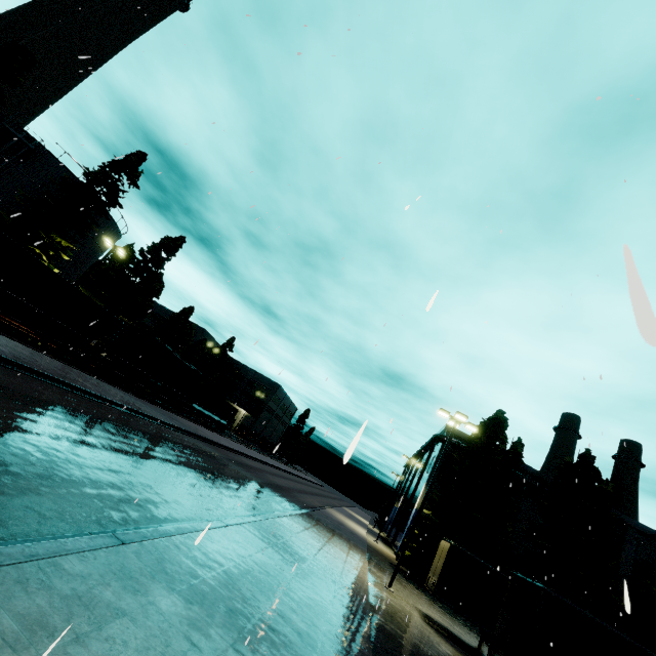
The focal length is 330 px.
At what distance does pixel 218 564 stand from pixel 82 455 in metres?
5.28

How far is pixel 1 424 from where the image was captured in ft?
26.7

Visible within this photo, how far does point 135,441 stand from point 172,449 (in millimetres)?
3596

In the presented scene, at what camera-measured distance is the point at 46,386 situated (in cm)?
1432

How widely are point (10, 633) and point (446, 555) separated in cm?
1765

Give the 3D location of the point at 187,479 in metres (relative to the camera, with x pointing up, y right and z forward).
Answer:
(-6.42, -5.99, 13.93)

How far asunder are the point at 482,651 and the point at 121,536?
1989cm

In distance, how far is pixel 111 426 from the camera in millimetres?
14531

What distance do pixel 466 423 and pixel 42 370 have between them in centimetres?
2291

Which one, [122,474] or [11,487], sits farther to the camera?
[122,474]

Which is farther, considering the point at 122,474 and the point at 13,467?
the point at 122,474

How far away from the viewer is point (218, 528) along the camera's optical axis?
964 cm

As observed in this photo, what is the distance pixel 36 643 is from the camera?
328 cm

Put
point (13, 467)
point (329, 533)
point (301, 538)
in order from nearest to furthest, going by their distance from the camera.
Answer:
point (13, 467), point (301, 538), point (329, 533)

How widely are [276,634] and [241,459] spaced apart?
30734mm

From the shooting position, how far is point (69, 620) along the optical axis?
375 centimetres

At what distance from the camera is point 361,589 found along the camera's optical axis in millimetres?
12812

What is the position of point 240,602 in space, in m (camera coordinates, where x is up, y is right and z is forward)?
(-5.37, -1.71, 6.42)

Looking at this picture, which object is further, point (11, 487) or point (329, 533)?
point (329, 533)

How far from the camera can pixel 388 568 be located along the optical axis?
78.6ft

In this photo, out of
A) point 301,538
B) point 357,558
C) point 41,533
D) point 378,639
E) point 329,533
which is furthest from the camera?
point 329,533

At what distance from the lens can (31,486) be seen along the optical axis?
21.0 ft

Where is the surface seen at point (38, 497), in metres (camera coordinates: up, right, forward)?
(-3.20, -5.46, 6.19)
